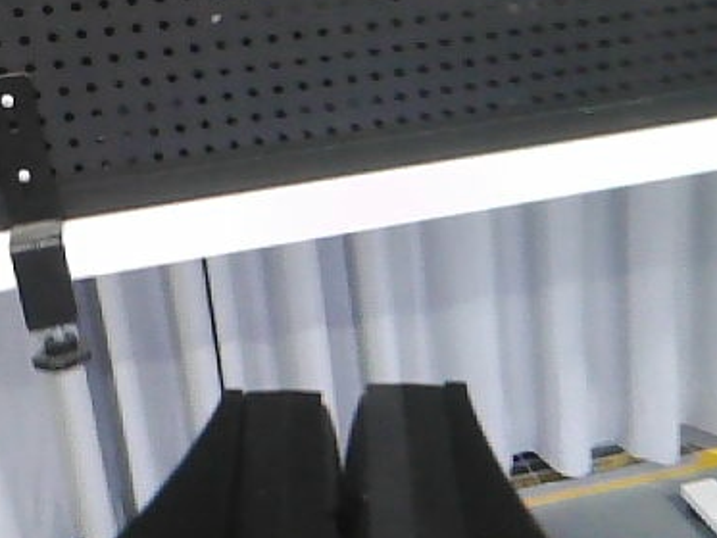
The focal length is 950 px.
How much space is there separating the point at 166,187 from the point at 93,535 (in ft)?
3.279

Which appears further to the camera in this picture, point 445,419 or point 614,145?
point 614,145

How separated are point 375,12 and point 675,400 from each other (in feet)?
4.056

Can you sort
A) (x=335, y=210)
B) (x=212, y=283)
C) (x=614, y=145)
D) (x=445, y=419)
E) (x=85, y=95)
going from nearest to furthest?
(x=445, y=419) → (x=85, y=95) → (x=335, y=210) → (x=614, y=145) → (x=212, y=283)

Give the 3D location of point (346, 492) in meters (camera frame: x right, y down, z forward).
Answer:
(-0.001, 0.023, 0.100)

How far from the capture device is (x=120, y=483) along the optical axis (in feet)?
4.740

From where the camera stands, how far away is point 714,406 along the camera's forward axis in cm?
172.0

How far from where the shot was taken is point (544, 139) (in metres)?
0.644

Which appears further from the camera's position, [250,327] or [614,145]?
[250,327]

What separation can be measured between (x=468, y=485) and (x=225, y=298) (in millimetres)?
1254

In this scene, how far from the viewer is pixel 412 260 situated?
56.72 inches

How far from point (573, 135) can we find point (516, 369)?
0.980 meters

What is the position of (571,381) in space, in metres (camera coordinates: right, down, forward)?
(0.350, 0.184, 1.575)

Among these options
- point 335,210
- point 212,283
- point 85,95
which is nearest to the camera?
point 85,95

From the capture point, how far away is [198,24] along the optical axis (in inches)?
21.91

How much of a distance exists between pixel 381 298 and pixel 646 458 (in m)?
0.602

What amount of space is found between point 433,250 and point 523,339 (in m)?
0.242

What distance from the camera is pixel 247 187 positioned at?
1.982 ft

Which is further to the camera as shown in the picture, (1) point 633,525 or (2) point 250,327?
(1) point 633,525

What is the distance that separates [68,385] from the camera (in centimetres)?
132.8

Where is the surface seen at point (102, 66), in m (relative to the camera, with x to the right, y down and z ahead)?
(-0.152, -0.120, 0.553)

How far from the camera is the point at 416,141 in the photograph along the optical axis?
621 mm

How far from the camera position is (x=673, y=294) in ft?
5.133
